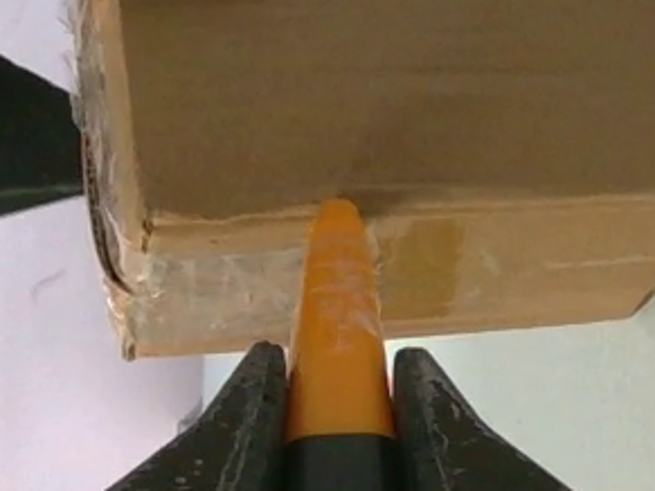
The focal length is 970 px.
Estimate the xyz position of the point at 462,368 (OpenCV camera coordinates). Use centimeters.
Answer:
(5.9, 5.3, 41.7)

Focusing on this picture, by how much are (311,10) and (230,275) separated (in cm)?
7.3

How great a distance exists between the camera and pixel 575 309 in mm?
292

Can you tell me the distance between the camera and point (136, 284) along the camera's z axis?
0.228m

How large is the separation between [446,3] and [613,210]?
0.071 metres

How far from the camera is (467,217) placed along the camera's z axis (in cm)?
23.4

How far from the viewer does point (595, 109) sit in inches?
10.04

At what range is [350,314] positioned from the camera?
0.144m

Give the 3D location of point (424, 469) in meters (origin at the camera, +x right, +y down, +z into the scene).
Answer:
(0.010, 0.022, 0.096)

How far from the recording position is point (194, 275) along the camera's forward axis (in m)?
0.225

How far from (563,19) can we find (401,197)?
3.25 inches

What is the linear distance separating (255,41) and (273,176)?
0.039 metres

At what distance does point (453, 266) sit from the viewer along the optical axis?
9.93 inches

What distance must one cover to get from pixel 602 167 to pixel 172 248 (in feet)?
0.363

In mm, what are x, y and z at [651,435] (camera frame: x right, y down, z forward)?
(104, 61, 308)

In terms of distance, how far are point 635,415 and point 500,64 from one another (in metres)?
0.133

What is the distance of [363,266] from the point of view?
0.535ft

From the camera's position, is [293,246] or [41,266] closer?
[293,246]

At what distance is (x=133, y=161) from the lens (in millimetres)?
216
